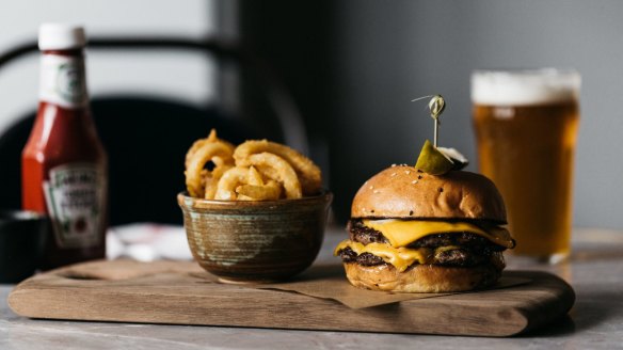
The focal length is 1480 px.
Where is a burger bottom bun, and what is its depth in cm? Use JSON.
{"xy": [425, 276], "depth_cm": 97.1}
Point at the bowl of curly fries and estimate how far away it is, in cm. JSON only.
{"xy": [252, 209], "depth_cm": 100.8}
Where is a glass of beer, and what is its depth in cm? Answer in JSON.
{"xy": [529, 152], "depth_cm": 127.0}
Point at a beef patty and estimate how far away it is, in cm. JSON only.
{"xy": [444, 257], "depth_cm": 96.8}
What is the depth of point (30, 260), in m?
1.141
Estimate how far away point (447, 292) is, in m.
0.974
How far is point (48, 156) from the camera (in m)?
1.175
